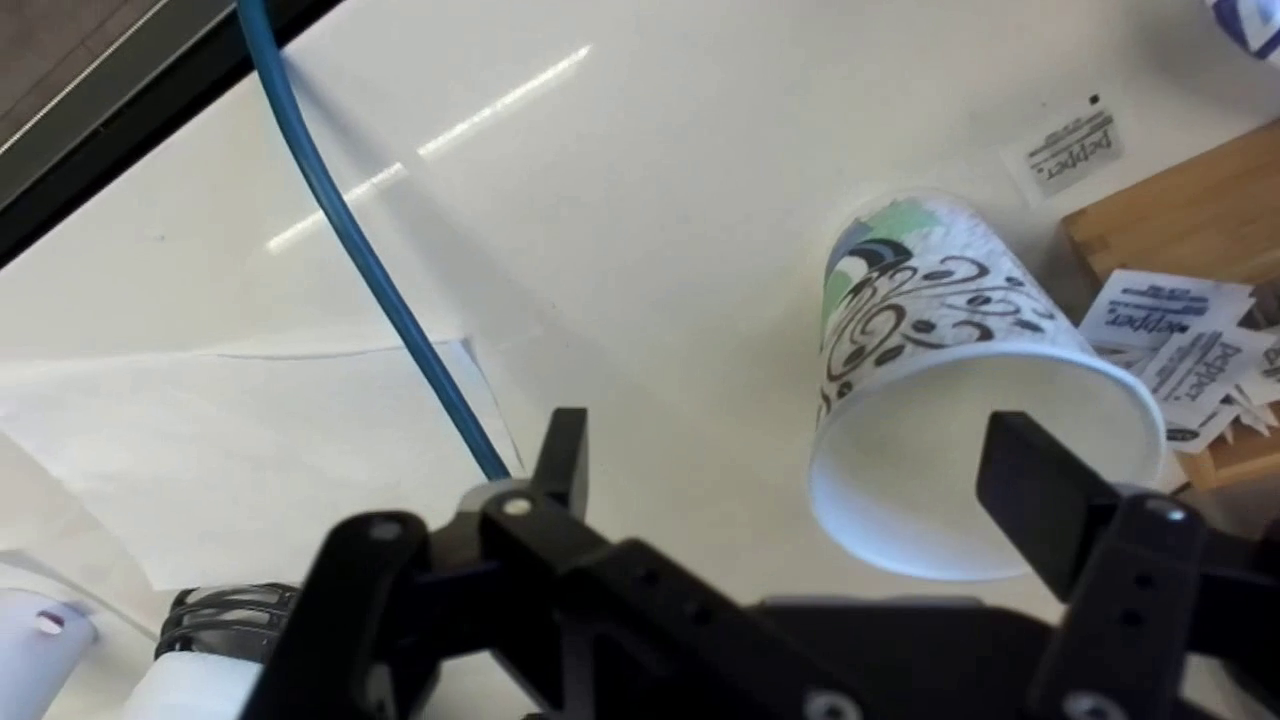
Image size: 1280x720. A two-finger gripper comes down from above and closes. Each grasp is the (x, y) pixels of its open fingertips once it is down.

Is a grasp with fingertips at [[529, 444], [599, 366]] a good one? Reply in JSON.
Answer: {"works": false, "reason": "off_balance"}

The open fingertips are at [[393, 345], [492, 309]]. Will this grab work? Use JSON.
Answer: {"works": true}

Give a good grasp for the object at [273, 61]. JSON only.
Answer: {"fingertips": [[355, 285], [459, 243]]}

